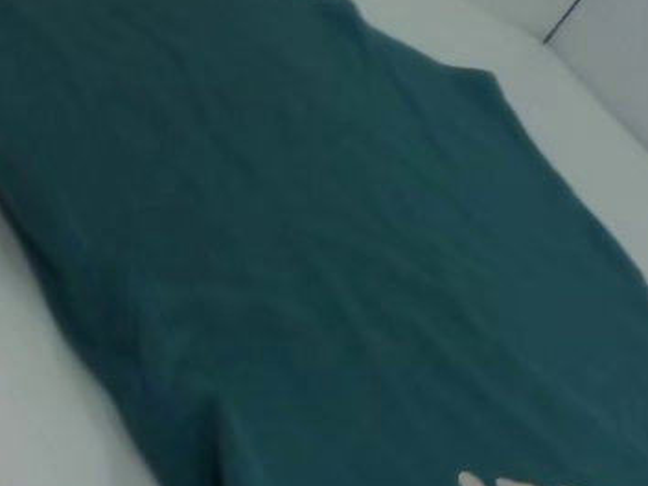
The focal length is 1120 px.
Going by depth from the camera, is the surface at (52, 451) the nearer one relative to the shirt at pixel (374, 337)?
Yes.
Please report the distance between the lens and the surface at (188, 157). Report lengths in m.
Approximately 0.463 metres.
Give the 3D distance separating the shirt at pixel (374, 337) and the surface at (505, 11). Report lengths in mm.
Approximately 881 millimetres.
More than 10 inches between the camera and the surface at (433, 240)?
Yes.
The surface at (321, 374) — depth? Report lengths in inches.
Approximately 15.3 inches.
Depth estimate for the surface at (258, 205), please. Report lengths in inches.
Approximately 18.5 inches.
